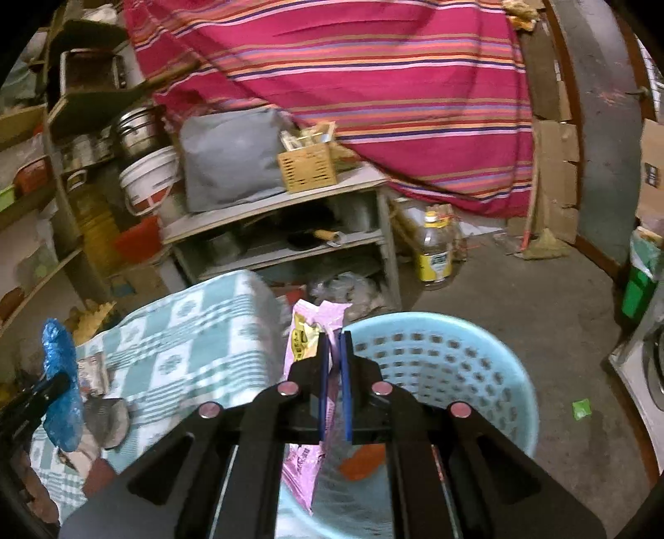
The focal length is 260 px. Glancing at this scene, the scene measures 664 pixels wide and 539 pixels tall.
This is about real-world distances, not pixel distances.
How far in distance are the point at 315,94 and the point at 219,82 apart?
1.438 ft

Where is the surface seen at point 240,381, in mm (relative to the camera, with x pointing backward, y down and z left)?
(-275, 132, 112)

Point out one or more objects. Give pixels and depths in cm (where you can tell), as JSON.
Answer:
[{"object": "blue basket", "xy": [448, 357], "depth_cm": 27.6}, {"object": "checked tablecloth", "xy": [195, 332], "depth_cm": 38.2}, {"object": "pink wrapper", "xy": [305, 336]}]

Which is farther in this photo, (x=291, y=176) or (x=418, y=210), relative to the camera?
(x=418, y=210)

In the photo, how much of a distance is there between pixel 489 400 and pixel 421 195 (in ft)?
3.449

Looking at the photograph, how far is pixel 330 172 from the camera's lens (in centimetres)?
70.3

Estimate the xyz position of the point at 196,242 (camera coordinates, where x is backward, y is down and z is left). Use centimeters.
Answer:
(-88.9, -11.6, 52.9)

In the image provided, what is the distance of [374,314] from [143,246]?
952 millimetres

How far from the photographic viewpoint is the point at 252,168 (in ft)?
2.436

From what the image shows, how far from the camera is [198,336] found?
0.372 m

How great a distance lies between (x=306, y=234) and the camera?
80.4 cm

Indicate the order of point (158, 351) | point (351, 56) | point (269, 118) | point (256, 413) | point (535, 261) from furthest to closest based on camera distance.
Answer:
point (535, 261) > point (351, 56) > point (269, 118) > point (158, 351) > point (256, 413)

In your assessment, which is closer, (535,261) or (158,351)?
(158,351)

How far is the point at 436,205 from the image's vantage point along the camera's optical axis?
1.152 meters

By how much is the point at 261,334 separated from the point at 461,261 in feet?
3.694

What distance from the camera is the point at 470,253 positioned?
122.3cm

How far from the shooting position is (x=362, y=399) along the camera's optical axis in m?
0.077

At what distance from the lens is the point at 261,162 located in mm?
734
